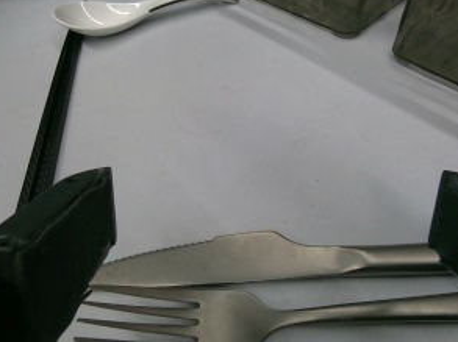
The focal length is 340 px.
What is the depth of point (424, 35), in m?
0.177
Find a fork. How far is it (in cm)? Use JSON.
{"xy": [227, 316], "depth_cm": 12.3}
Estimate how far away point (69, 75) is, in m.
0.225
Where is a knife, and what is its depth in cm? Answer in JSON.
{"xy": [247, 256], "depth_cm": 13.6}
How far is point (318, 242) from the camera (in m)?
0.137
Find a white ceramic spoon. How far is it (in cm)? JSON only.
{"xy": [93, 17], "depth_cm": 25.0}
